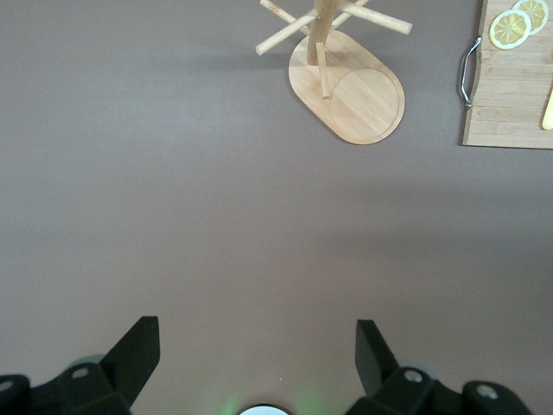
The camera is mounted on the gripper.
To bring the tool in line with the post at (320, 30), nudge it right.
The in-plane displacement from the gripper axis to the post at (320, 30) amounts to 59 mm to the right and 257 mm up.
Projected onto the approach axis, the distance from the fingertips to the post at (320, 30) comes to 258 mm.
